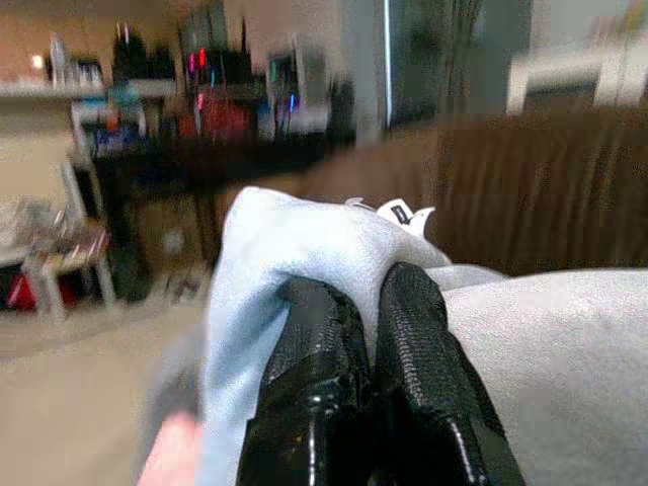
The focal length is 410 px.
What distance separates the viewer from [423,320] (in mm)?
70

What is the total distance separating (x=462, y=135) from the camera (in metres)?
0.81

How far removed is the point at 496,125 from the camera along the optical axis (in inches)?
31.08

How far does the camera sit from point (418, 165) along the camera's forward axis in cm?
82.1

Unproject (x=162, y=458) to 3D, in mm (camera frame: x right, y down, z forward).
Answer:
(-204, 270, 511)

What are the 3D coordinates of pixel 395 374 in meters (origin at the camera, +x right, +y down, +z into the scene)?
(0.011, 0.020, 0.063)

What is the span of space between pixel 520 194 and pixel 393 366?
2.340ft

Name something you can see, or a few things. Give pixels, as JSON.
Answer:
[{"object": "small white tag", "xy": [402, 214]}]

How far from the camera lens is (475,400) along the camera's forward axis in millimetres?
59

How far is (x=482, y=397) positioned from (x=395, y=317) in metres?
0.02

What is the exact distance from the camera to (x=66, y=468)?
0.92 m

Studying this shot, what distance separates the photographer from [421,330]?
6.8 centimetres

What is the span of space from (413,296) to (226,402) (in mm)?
64

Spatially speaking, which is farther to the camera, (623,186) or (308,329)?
(623,186)

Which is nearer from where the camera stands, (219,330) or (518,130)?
(219,330)

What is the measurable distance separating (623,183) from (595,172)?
1.77 inches

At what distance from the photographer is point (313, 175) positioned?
0.87m

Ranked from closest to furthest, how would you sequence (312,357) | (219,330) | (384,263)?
(312,357)
(384,263)
(219,330)
